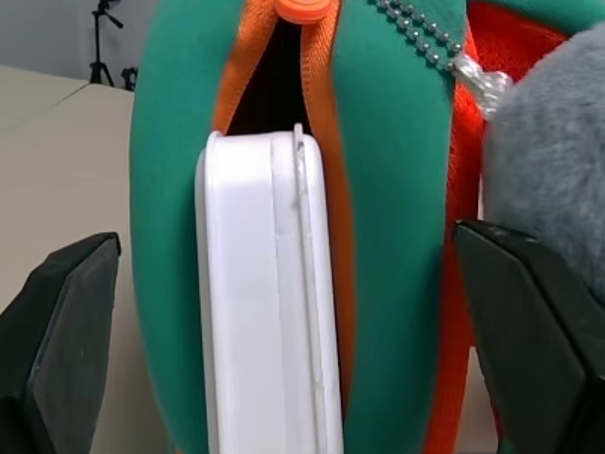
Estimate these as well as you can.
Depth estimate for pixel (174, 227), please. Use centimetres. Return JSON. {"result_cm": 13.8}
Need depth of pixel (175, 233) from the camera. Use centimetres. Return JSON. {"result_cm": 13.8}
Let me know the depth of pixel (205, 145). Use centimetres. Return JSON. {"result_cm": 13.4}
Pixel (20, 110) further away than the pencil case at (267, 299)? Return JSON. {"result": true}
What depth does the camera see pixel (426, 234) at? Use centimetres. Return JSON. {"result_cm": 13.4}
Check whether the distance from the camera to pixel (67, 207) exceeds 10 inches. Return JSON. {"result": true}
